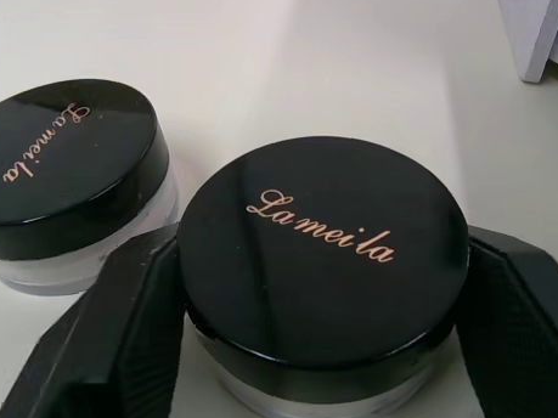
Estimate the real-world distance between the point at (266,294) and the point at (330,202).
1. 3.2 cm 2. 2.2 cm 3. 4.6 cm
2
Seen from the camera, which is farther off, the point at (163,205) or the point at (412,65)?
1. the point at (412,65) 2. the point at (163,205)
1
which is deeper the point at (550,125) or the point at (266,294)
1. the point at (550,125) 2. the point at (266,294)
1
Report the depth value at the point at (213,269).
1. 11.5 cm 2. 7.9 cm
2
